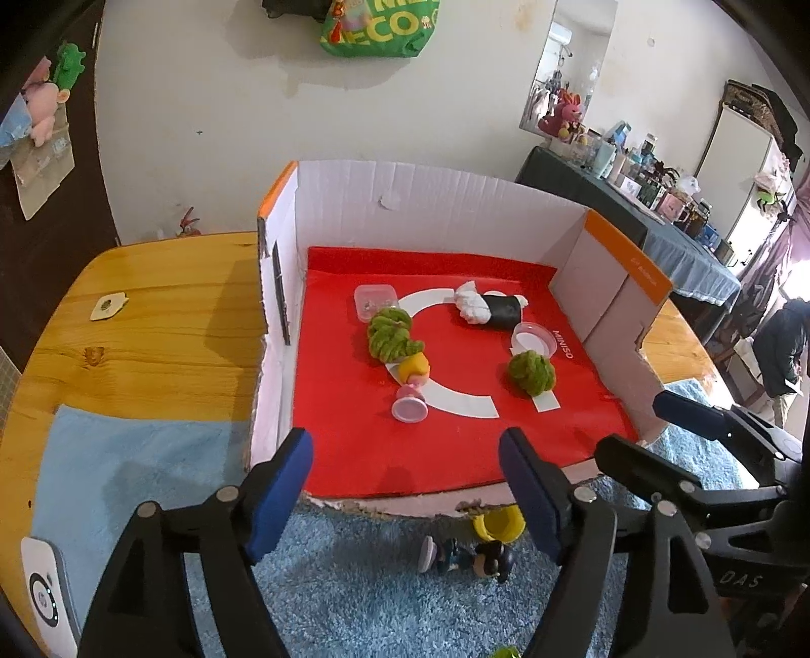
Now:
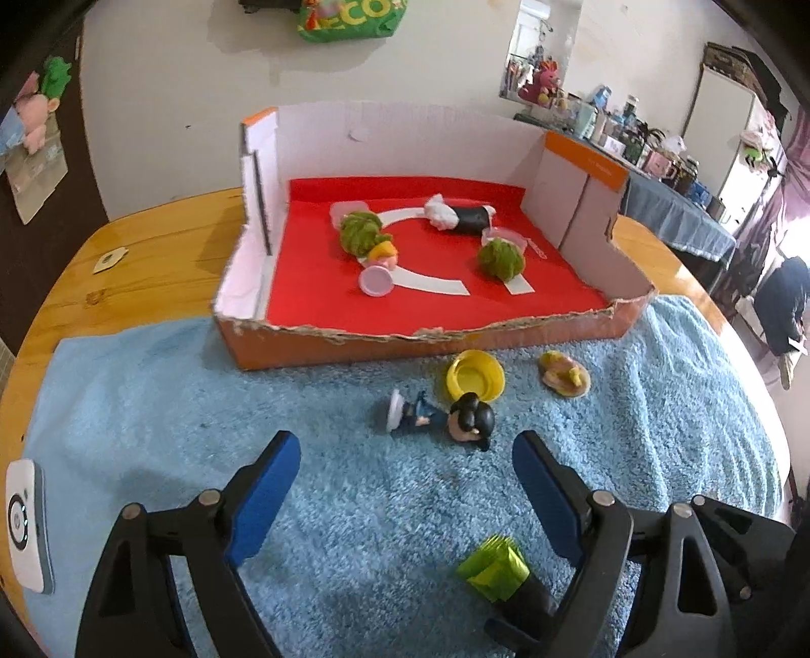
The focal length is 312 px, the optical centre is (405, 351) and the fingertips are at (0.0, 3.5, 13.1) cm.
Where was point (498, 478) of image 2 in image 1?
[509, 600]
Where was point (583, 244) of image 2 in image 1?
[611, 346]
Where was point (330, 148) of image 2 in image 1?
[355, 214]
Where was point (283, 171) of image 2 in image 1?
[302, 236]
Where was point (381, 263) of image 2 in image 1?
[415, 389]
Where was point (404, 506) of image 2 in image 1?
[430, 628]
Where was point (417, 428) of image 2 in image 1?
[447, 572]
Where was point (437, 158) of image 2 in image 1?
[470, 234]
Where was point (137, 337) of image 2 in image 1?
[146, 435]
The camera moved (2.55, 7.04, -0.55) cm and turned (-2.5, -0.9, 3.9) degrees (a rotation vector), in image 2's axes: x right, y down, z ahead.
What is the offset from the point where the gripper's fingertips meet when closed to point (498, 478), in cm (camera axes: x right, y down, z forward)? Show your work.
Same point in image 1: (509, 600)
Lens distortion: too large to triangulate
Depth ≈ 13.8 cm
Right of the camera ≈ 4.5 cm
Down from the camera ≈ 6.2 cm
Offset = (right, down, depth) - fingertips = (4.5, 6.2, 13.8) - (0.0, 3.5, 13.1) = (4.5, 2.7, 0.7) cm
If I closed now, would that point be between the fingertips? no
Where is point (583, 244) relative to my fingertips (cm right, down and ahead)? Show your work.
Same point in image 1: (611, 346)
Lens distortion: too large to triangulate
Depth ≈ 24.2 cm
Right of the camera ≈ 16.4 cm
Down from the camera ≈ -9.9 cm
Offset = (right, down, depth) - fingertips = (16.4, -9.9, 24.2) - (0.0, 3.5, 13.1) = (16.4, -13.4, 11.1) cm
If I closed now, would that point be between the fingertips? no
